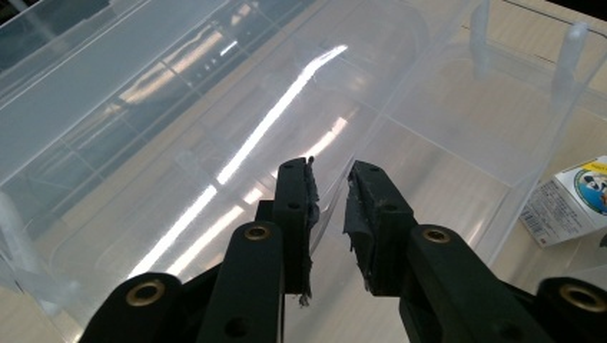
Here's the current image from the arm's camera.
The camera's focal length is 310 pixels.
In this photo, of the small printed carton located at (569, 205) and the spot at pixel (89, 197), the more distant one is the spot at pixel (89, 197).
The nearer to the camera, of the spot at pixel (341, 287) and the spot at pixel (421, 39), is the spot at pixel (341, 287).
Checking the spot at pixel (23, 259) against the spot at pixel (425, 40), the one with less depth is the spot at pixel (23, 259).
